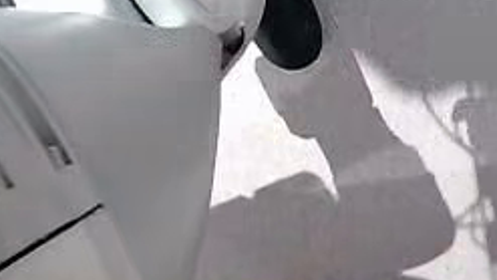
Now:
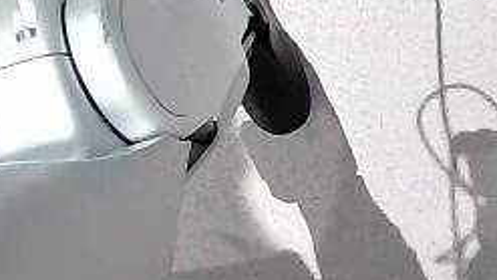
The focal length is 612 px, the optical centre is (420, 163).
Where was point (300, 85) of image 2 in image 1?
[309, 19]
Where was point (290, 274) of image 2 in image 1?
[312, 211]
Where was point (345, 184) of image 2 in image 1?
[359, 118]
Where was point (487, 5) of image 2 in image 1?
out of view
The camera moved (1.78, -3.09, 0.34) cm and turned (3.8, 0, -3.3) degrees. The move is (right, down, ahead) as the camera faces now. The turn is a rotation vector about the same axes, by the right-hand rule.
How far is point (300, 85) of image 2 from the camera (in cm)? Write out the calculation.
Same point in image 1: (309, 19)
Lens distortion: small
Corrected for the turn = (309, 19) rotated by (-3.8, 0, 3.3) degrees = (318, 55)
Disparity in y = 55 - 85 = -30 px
Pixels from centre = 55 - 163 = -108 px
Depth = (focal length * move down - pixels from centre * move ahead) / disparity = (612 * (-3.09) - (-108) * 0.34) / (-30) = (-1891.08 - (-36.72)) / (-30) = -1854.36 / (-30) = 61.8 cm
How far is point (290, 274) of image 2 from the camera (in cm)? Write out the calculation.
Same point in image 1: (312, 211)
Lens distortion: small
Corrected for the turn = (312, 211) rotated by (-3.8, 0, 3.3) degrees = (307, 246)
Disparity in y = 246 - 274 = -28 px
Pixels from centre = 246 - 163 = 83 px
Depth = (focal length * move down - pixels from centre * move ahead) / disparity = (612 * (-3.09) - 83 * 0.34) / (-28) = (-1891.08 - 28.22) / (-28) = -1919.3 / (-28) = 68.5 cm
